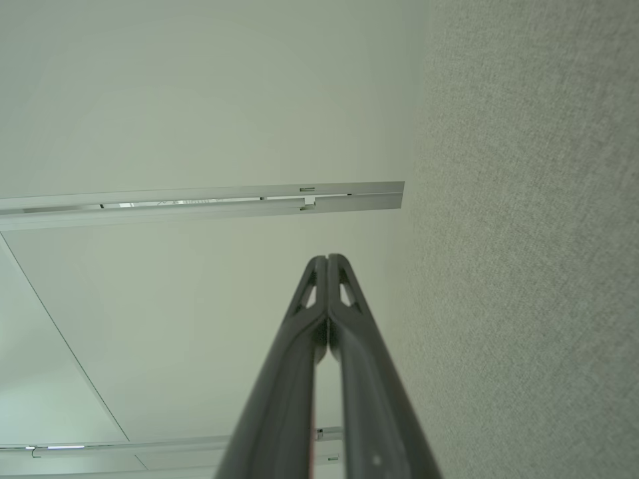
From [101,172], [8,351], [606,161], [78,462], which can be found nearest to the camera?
[606,161]

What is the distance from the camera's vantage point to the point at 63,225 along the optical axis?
2.427 feet

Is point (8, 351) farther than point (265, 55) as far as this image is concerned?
Yes

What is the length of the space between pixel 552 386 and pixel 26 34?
2.915 ft

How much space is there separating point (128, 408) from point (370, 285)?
93.1 cm

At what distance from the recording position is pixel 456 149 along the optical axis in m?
0.260

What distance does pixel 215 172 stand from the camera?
2.427 ft

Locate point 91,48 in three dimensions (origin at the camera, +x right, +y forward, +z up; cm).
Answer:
(-42.3, 59.1, 35.6)

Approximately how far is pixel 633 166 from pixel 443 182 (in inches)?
6.40

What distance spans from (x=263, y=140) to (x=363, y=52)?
264mm

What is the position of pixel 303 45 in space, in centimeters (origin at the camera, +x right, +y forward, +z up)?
(-3.0, 62.4, 37.0)

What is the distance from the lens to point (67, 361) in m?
0.945

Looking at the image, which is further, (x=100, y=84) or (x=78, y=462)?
(x=78, y=462)

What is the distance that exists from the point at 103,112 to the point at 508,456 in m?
0.813

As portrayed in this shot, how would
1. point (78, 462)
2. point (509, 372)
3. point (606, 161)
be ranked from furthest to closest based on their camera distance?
point (78, 462) > point (509, 372) > point (606, 161)

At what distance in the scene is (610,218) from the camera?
0.445 ft

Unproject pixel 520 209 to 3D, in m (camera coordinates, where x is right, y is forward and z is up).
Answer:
(0.116, 0.189, 0.017)

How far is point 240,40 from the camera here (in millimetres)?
612

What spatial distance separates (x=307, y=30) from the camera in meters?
0.611

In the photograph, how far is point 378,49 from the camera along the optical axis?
637mm

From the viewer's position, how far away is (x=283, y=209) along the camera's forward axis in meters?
0.802

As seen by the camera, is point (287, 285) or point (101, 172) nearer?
point (101, 172)

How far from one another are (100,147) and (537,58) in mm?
780
